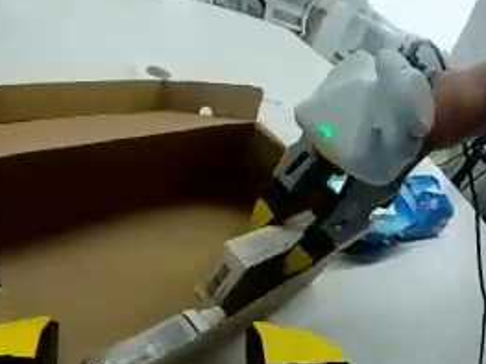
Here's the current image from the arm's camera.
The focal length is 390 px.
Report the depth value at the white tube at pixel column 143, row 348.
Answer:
Roughly 0.223 meters.
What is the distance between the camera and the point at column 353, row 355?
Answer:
Around 0.337 meters.
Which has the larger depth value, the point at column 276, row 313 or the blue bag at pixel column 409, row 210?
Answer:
I think the blue bag at pixel column 409, row 210.
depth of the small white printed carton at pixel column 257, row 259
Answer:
0.281 meters, roughly.
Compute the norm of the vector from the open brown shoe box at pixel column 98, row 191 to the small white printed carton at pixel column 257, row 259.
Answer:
Just about 0.135 meters.
